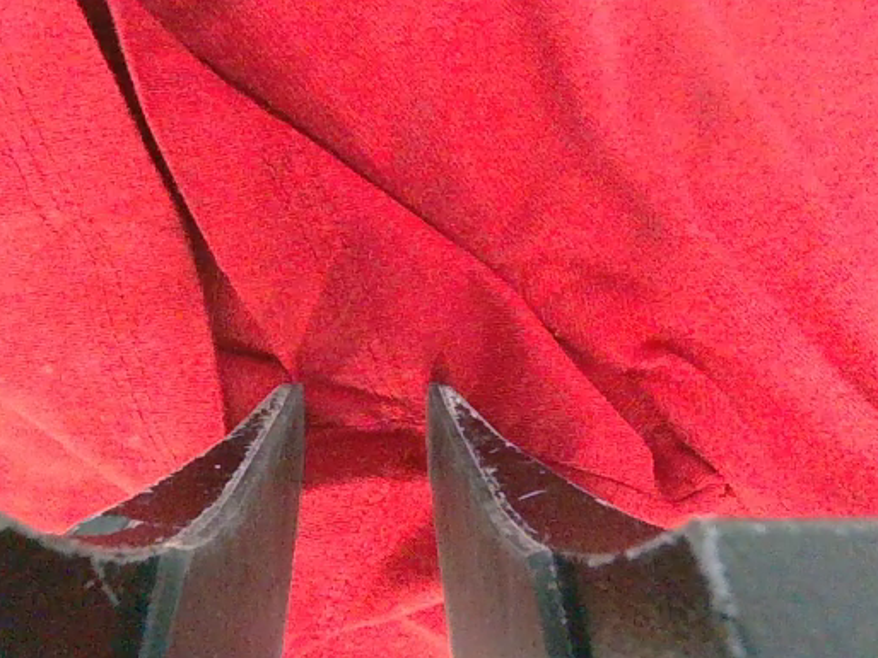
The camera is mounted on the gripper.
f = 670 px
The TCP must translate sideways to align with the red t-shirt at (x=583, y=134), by 2 inches right.
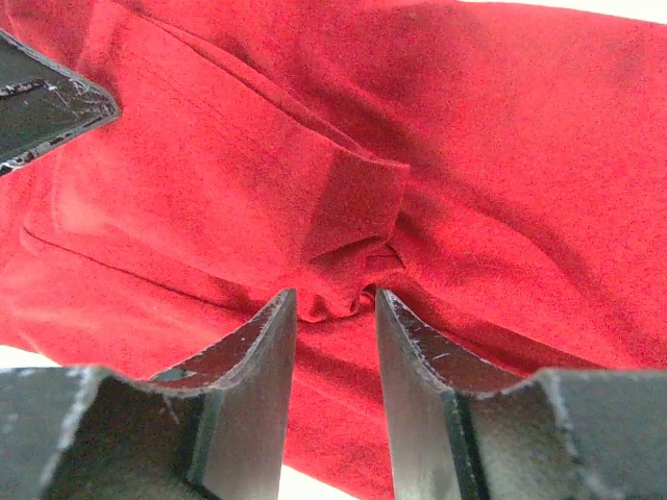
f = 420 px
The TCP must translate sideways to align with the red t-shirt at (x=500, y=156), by 3 inches right.
